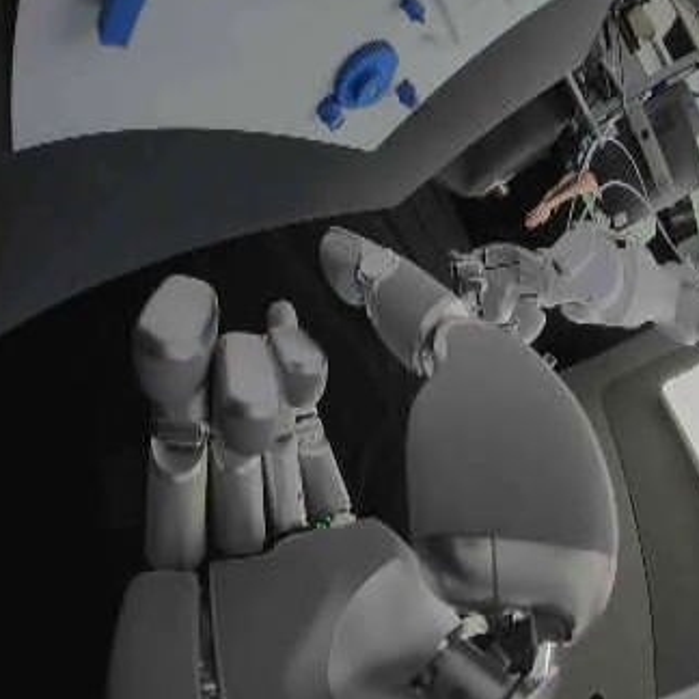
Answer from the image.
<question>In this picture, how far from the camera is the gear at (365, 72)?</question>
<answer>19.0cm</answer>
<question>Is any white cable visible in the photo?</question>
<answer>Yes, white cables are visible in the photo.</answer>
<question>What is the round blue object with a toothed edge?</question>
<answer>The round blue object with a toothed edge is a gear.</answer>
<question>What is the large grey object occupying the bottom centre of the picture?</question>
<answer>A robotic hand.</answer>
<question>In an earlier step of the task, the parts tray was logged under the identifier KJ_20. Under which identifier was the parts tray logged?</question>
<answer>KJ_20.</answer>
